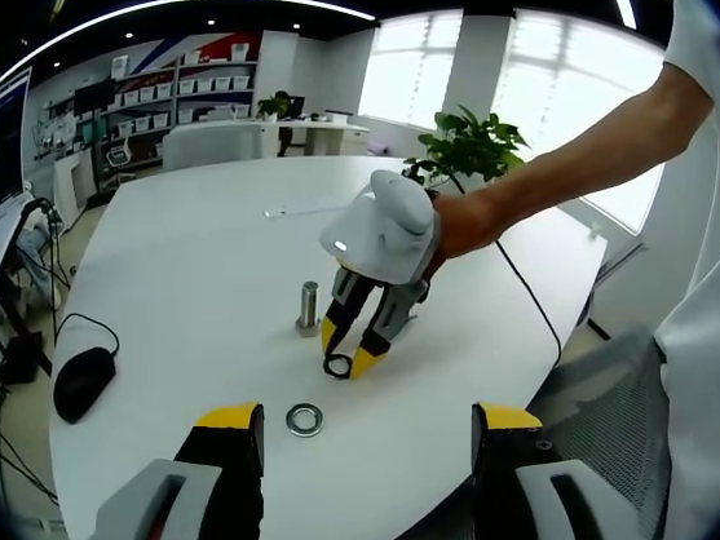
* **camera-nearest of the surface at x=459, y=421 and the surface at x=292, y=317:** surface at x=459, y=421
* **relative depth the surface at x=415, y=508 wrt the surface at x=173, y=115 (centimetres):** -292.1
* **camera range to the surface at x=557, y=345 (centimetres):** 37.9
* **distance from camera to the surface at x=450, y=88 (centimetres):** 260.5
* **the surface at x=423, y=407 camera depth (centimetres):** 26.3
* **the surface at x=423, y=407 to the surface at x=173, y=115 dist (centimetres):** 492.0
